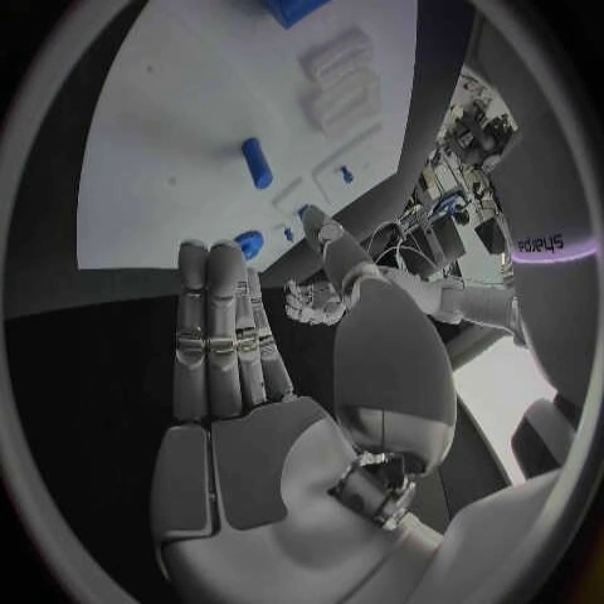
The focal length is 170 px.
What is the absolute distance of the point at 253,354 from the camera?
94 mm

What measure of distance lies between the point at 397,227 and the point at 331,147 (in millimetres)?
1191

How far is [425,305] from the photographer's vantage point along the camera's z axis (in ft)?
1.303

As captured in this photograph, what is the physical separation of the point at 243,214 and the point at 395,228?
4.241 ft

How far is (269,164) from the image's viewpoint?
16.8 cm

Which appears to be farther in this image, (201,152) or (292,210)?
(292,210)

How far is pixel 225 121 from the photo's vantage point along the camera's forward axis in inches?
4.00

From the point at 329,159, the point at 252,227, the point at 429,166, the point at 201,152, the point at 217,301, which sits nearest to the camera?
the point at 217,301

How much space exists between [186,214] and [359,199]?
1.128 feet

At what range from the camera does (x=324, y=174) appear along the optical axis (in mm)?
219

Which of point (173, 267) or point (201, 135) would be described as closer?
point (201, 135)

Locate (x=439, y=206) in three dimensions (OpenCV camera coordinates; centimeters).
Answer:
(108.1, -57.4, 96.8)

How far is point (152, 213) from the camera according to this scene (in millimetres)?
127

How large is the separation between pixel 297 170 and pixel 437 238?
136.5 cm

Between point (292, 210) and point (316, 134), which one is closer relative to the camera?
point (316, 134)

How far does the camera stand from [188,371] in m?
0.071

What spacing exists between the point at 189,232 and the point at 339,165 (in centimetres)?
21.8

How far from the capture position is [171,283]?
262mm

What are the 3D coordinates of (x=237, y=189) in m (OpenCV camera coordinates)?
(-0.072, -0.103, 0.174)

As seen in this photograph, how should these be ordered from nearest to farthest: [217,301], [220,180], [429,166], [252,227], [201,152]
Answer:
[217,301] → [201,152] → [220,180] → [252,227] → [429,166]

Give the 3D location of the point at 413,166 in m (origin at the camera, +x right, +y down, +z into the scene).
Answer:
(0.271, -0.254, 0.303)

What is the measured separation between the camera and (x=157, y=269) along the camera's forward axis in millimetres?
209

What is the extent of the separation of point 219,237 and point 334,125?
0.642ft
